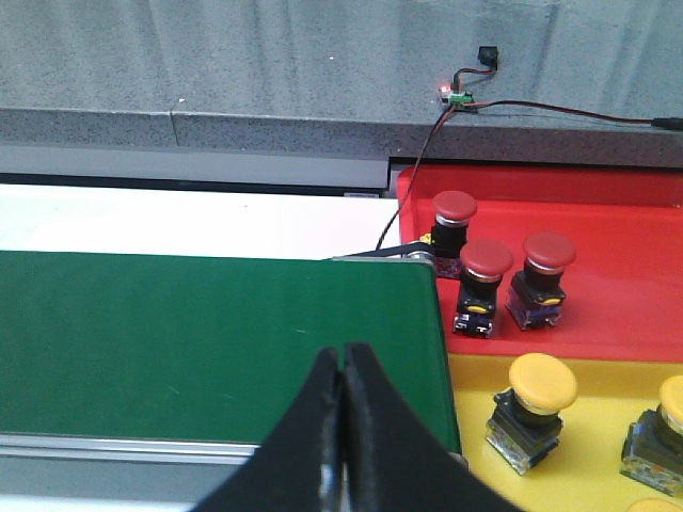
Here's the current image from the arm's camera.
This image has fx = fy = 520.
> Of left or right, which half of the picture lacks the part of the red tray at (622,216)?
Left
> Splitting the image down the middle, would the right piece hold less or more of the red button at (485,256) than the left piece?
More
